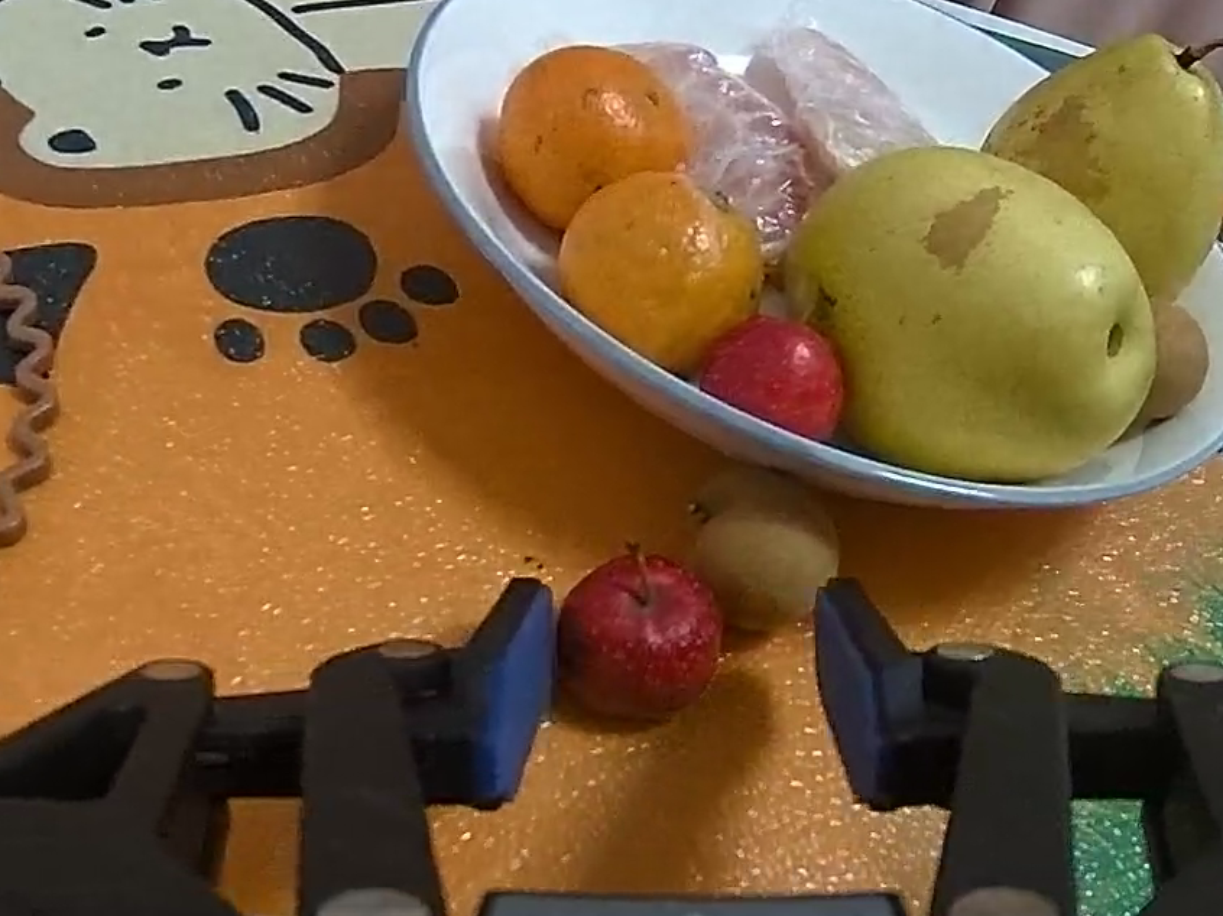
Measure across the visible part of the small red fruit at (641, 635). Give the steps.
Real size ≈ 2.8 cm
Edge pixels: (641, 549), (641, 726)
Size in the image = 726 - 549 = 177 px
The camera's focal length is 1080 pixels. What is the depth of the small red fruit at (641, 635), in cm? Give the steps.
Depth = focal length · real size / size in the image = 1080 · 2.8 / 177 = 17.1 cm
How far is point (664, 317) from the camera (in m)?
0.193
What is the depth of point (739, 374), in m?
0.185
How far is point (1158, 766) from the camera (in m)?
0.089
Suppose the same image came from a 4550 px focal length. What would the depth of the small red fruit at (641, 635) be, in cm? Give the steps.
Depth = focal length · real size / size in the image = 4550 · 2.8 / 177 = 72.0 cm
